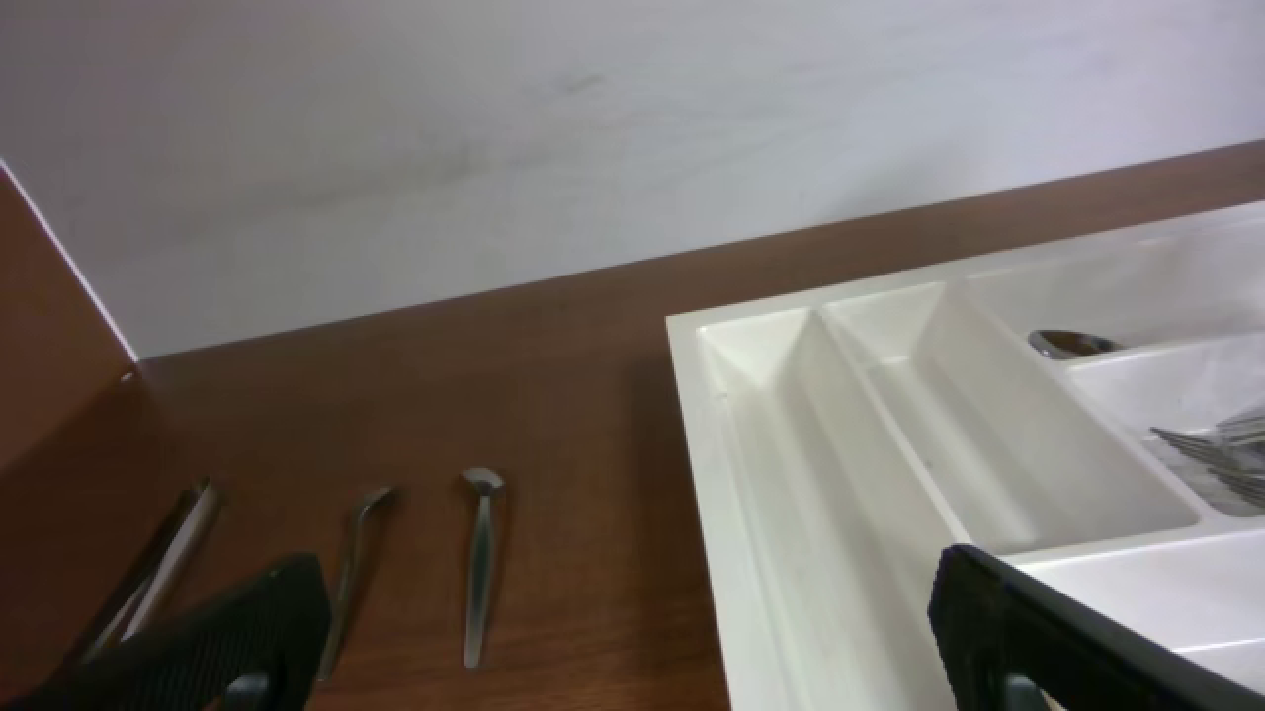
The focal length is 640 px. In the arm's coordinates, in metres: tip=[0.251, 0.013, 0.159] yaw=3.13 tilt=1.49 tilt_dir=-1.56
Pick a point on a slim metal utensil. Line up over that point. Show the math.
Slim metal utensil: pixel (481, 476)
Going straight down, the gripper lands: below the image
Offset right in the image ≈ -0.128 m
Offset up in the image ≈ 0.232 m
Image right, in the arm's axes = (cos(yaw), sin(yaw)) = (cos(3.13), sin(3.13)) = (-1.000, 0.012)
Image up, in the arm's axes = (-sin(yaw), cos(yaw)) = (-0.012, -1.000)
Move = offset right · image right + offset up · image up = -0.128 · (-1.000, 0.012) + 0.232 · (-0.012, -1.000) = (0.125, -0.234) m
New position = tip + move = (0.251, 0.013) + (0.125, -0.234) = (0.376, -0.221) m
Length of the move = √(0.125² + (-0.234)²) = 0.265 m
Lined up to begin with (within 0.02 m)? 0.265 ≥ 0.02, so no
